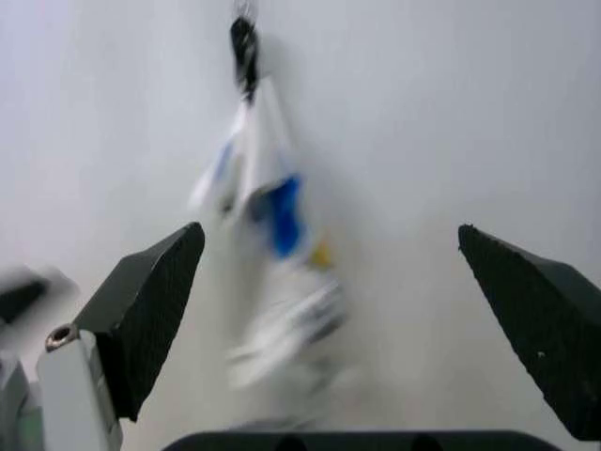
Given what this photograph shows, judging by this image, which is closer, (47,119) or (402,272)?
(402,272)

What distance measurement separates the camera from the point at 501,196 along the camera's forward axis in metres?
0.382

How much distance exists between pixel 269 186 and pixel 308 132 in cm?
10.5

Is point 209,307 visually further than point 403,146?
Yes

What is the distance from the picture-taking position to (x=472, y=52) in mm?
368

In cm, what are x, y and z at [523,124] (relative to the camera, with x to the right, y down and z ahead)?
(27.0, -9.4, 36.4)

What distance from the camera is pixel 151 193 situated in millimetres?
537

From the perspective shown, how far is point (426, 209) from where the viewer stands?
41.0 cm

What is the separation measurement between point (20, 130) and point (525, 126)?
0.865 m

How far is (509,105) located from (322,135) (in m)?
0.231

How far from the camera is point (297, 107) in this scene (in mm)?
440

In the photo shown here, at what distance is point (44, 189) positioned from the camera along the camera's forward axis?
612 mm

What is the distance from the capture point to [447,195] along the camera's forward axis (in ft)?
1.311

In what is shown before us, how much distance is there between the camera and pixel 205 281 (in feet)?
1.753

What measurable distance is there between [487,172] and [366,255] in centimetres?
17.2

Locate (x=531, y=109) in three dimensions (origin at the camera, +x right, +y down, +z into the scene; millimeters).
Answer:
(276, -106, 359)

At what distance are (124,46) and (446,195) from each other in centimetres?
53.4

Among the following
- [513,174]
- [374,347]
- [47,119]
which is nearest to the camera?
[513,174]

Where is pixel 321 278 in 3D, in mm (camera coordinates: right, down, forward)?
(33, 53, 434)

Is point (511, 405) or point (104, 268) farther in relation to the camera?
point (104, 268)

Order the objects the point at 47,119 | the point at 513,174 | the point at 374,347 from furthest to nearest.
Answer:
the point at 47,119
the point at 374,347
the point at 513,174

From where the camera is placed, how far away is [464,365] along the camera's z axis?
42.6 cm

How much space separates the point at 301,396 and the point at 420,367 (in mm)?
177
